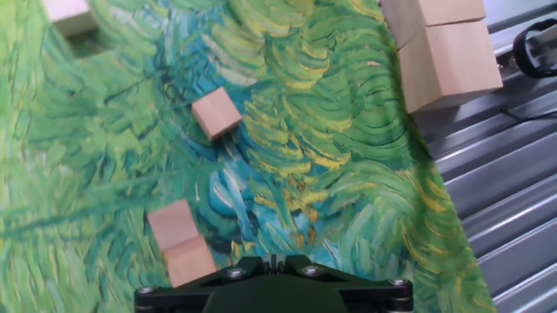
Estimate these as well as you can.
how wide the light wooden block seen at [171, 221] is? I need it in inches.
about 1.2 in
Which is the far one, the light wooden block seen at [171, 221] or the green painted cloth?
the green painted cloth
